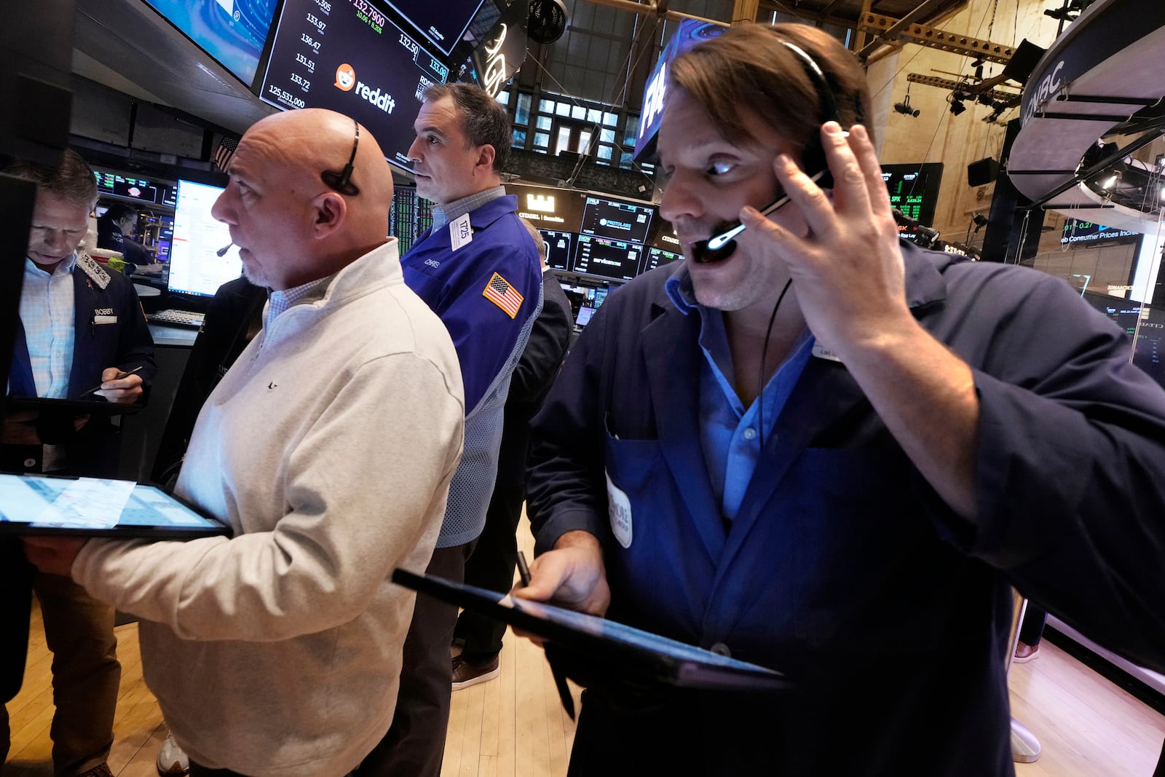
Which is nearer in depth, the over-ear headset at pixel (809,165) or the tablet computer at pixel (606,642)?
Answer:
The tablet computer is closer.
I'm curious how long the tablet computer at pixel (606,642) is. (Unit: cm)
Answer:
About 24.4 cm, I think.
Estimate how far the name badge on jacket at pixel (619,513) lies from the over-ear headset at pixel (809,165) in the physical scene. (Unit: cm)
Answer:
My estimate is 33.6 cm.
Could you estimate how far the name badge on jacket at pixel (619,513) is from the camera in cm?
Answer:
70.6 cm, roughly.
